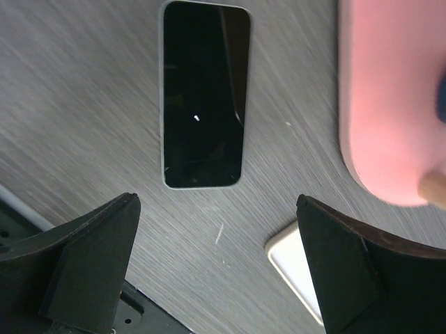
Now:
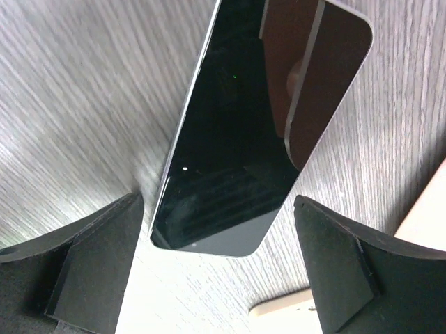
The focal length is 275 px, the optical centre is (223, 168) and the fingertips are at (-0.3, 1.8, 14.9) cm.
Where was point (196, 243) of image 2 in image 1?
[196, 179]
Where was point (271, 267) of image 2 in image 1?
[264, 200]
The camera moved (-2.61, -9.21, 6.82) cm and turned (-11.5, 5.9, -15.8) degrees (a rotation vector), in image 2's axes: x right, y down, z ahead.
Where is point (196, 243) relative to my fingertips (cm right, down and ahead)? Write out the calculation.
Match in image 1: (196, 179)
Lens distortion: small
Corrected for the turn = (196, 179) rotated by (11.5, -5.9, 15.8) degrees = (172, 112)
Shift in y = 112 - 243 = -131 px
Pixels from centre = 112 - 168 = -56 px
Depth = (focal length * move down - pixels from centre * move ahead) / shift = (275 * (-9.21) - (-56) * 6.82) / (-131) = (-2532.75 - (-381.92)) / (-131) = -2150.83 / (-131) = 16.4 cm
Right of the camera = (x - centre x) * depth / focal length = (196 - 223) * 16.4 / 275 = -1.6 cm
Down from the camera = (y - centre y) * depth / focal length = (243 - 168) * 16.4 / 275 = 4.5 cm
From the fingertips = (right, down, depth) - fingertips = (-1.6, 4.5, 16.4) - (-0.3, 1.8, 14.9) = (-1.3, 2.7, 1.5) cm
Is that point where the fingertips would close? no
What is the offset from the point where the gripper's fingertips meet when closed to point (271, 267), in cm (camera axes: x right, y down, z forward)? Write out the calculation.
Match in image 1: (264, 200)
Lens distortion: small
Corrected for the turn = (264, 200) rotated by (11.5, -5.9, 15.8) degrees = (233, 151)
Shift in y = 151 - 267 = -116 px
Pixels from centre = 151 - 168 = -17 px
Depth = (focal length * move down - pixels from centre * move ahead) / shift = (275 * (-9.21) - (-17) * 6.82) / (-116) = (-2532.75 - (-115.94)) / (-116) = -2416.81 / (-116) = 20.8 cm
Right of the camera = (x - centre x) * depth / focal length = (271 - 223) * 20.8 / 275 = 3.6 cm
Down from the camera = (y - centre y) * depth / focal length = (267 - 168) * 20.8 / 275 = 7.5 cm
From the fingertips = (right, down, depth) - fingertips = (3.6, 7.5, 20.8) - (-0.3, 1.8, 14.9) = (3.9, 5.7, 5.9) cm
Is that point where the fingertips would close? no
